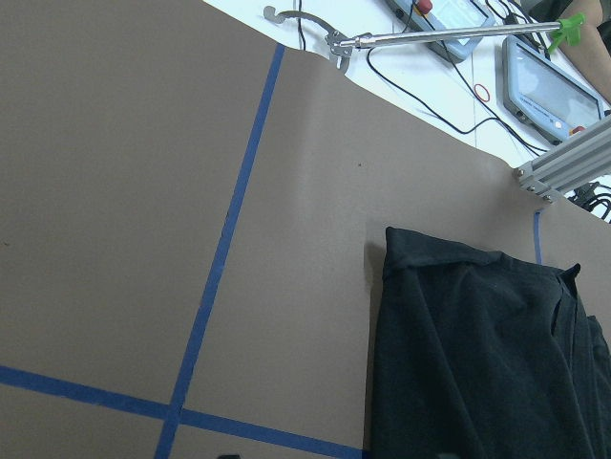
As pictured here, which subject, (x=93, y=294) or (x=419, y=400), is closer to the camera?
(x=93, y=294)

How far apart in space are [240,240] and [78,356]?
150 mm

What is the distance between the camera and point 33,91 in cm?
35.2

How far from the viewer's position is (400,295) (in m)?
0.43

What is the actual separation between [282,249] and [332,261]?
53 millimetres

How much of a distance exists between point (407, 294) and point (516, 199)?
0.27 meters

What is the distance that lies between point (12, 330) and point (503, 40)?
1.08 metres

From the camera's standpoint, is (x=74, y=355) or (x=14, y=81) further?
(x=14, y=81)

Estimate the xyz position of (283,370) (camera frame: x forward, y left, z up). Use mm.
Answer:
(357, 18, -111)

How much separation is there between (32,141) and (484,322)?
45.0 cm

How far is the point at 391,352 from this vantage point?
404 millimetres

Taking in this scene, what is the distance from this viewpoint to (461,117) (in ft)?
2.64

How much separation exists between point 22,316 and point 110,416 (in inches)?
3.43

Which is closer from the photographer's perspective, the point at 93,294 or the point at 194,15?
the point at 93,294

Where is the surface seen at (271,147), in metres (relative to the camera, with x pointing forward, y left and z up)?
(0.440, 0.034, 0.084)

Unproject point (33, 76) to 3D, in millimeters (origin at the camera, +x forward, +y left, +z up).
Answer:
(357, 220, 126)

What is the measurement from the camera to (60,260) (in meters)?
0.31

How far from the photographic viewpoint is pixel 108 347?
0.31m

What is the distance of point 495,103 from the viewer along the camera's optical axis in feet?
2.88

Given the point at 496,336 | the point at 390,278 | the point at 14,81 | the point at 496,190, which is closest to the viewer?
the point at 14,81

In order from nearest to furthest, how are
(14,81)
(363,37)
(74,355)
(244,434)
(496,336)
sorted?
(74,355) < (244,434) < (14,81) < (496,336) < (363,37)

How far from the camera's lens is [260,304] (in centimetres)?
37.0

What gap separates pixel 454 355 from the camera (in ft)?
1.43
